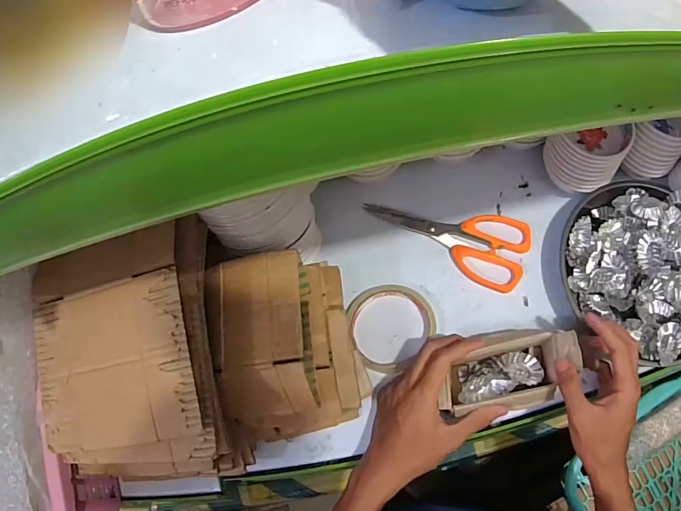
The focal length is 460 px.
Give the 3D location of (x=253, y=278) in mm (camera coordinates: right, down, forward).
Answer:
(-75, 19, 385)

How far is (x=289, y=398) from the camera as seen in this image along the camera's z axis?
352 mm

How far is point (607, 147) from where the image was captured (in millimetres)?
409

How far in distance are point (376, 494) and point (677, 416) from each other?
1.502 ft

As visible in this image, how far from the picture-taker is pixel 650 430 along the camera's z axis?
1.590 ft

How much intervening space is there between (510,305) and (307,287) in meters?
0.21

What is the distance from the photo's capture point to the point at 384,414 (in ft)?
1.26

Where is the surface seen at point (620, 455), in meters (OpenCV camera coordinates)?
(0.233, 0.181, 0.312)

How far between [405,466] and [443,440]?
1.57 inches

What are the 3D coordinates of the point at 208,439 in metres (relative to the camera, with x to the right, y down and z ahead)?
(-0.106, 0.137, 0.315)

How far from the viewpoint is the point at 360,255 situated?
487mm

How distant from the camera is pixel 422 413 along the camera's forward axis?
0.36 metres

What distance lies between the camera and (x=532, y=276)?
1.482ft

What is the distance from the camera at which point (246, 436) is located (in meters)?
0.40

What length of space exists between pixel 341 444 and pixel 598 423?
0.783 ft

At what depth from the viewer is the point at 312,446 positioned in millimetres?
419
